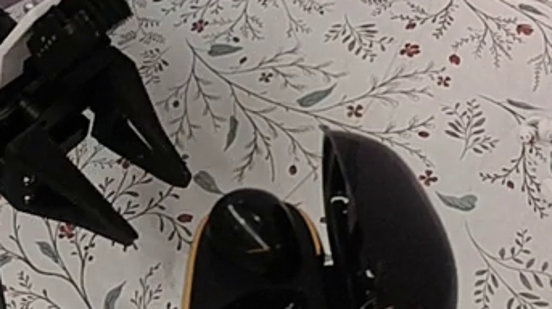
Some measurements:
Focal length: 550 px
Q: If the earbud at (x=250, y=226) tows the lid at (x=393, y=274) behind it, which way is the pair heading in the image, right or left?
a. left
b. right
A: a
Q: If someone behind the camera can't find the earbud at (x=250, y=226), should I say check to the left or right of the lid?
a. left
b. right
A: a
